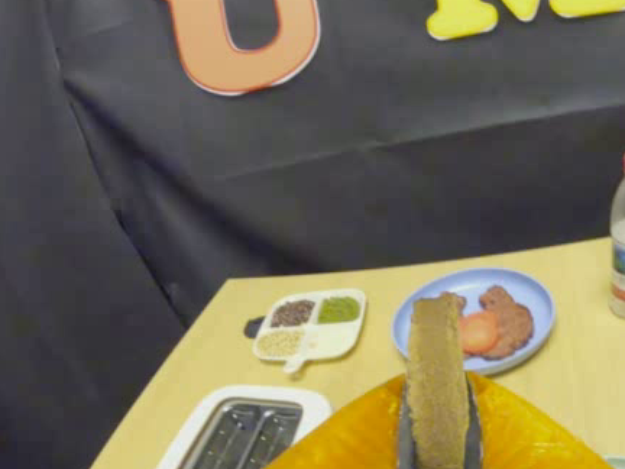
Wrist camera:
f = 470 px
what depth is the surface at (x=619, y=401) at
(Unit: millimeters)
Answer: Roughly 374 mm
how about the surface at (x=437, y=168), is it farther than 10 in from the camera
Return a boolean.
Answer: True
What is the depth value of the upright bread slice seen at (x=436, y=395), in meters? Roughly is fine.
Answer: Roughly 0.12 m
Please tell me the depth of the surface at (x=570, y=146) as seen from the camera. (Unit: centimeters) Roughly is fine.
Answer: Roughly 69 cm
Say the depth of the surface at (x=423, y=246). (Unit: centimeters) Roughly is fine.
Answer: Roughly 88 cm
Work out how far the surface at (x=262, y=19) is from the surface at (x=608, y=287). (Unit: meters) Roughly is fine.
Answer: Roughly 0.76 m
